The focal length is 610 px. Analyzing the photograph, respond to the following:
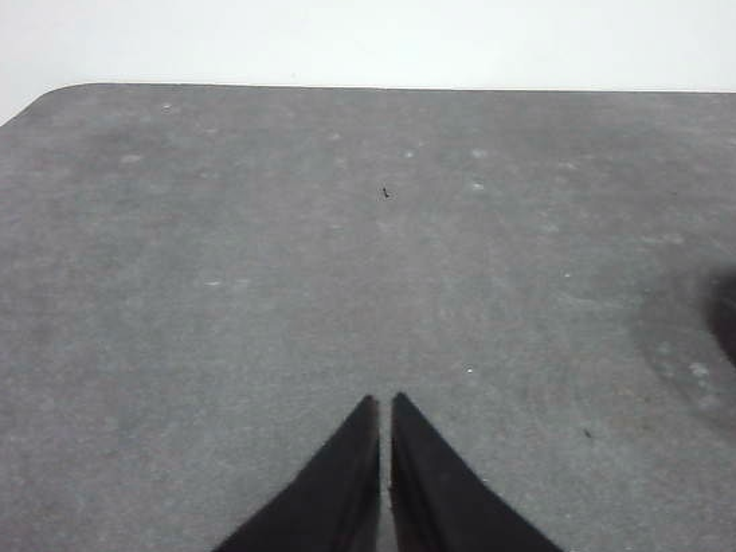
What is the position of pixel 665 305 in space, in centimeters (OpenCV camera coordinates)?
(17.8, 1.8, 36.1)

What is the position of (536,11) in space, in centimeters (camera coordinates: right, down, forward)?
(18.5, -29.1, 66.3)

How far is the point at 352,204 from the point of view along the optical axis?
0.46 meters

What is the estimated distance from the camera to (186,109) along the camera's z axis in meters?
0.63

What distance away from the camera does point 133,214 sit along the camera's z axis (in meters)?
0.44

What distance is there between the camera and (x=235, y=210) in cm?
45.0

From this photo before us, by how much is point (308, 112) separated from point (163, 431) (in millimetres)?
431

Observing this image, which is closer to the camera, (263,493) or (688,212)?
(263,493)

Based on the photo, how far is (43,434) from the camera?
0.891 ft

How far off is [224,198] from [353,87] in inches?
11.83

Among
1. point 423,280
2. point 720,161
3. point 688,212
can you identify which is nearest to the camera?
point 423,280

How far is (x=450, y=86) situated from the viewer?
70.4cm

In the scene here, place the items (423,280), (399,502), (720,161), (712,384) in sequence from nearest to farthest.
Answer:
(399,502)
(712,384)
(423,280)
(720,161)

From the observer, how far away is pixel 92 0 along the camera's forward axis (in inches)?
25.28

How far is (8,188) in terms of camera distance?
46.7 cm

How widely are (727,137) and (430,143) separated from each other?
304 mm

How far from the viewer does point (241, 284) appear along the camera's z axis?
37.0 centimetres

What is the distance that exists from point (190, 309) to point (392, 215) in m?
0.17

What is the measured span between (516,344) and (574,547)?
4.64 inches

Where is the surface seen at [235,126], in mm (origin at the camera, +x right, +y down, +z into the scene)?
(-128, -144, 592)

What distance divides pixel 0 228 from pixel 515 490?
14.52 inches

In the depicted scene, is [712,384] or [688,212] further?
[688,212]

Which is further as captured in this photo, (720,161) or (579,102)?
(579,102)
